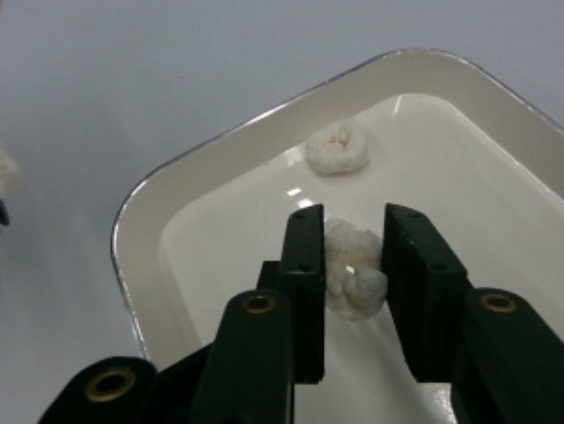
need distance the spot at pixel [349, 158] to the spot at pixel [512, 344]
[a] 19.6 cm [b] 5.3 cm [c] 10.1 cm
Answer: [c]
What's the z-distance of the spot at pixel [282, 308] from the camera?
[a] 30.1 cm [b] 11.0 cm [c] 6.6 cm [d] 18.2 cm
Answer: [c]
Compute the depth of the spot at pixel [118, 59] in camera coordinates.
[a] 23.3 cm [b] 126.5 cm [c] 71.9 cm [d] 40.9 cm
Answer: [a]
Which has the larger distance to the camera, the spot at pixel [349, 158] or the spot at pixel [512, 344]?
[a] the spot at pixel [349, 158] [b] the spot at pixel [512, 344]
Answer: [a]
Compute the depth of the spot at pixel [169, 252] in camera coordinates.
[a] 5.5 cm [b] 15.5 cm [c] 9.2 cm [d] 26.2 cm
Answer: [b]
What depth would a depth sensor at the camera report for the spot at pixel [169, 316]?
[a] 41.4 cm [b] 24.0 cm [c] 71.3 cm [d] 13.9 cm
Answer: [d]
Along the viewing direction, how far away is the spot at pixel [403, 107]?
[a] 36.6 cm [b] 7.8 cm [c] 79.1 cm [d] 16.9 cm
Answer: [d]
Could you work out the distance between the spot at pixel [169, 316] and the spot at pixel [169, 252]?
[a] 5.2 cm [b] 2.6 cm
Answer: [b]
